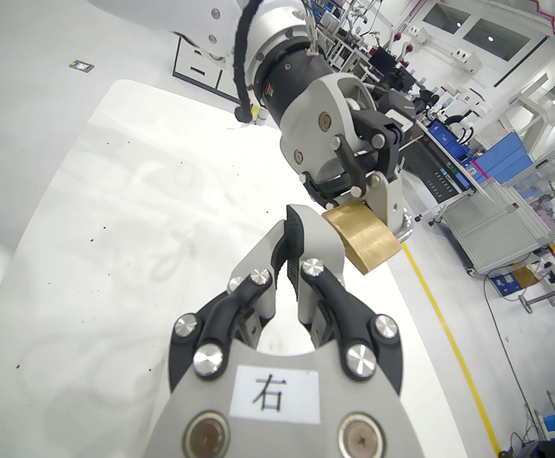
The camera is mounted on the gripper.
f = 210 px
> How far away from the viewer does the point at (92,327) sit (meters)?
0.190 m
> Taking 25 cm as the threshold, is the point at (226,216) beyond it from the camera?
Yes
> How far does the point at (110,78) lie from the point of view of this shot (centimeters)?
137.0 cm
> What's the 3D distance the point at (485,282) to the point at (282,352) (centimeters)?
330.6 cm
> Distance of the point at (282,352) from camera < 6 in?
No
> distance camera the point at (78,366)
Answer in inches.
6.6 in
